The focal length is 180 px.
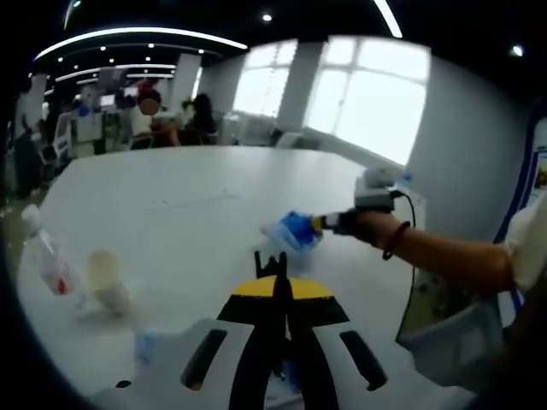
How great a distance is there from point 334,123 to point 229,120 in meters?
1.76

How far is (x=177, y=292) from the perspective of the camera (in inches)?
8.86

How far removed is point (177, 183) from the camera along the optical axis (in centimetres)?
52.8

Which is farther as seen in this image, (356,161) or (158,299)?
(356,161)

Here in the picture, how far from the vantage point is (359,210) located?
11.76 inches

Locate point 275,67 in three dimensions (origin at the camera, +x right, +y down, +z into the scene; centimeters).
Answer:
(-11.1, -273.8, 300.4)

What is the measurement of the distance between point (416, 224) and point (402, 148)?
1.58 m

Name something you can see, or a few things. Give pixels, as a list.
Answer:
- clear bottle (47, 265)
- paper cup (104, 275)

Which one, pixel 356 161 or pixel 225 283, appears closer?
pixel 225 283

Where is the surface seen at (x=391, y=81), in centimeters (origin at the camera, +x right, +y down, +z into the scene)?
(146.5, -159.4, 169.4)

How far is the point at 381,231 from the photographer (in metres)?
0.25

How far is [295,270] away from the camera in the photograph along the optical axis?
1.122 ft

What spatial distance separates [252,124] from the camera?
2424 millimetres

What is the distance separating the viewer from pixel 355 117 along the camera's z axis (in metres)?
2.23

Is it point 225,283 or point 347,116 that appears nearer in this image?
point 225,283

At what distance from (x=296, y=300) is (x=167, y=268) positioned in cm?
27.6

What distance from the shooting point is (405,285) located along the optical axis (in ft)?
1.13

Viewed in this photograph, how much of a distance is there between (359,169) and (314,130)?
1455 mm
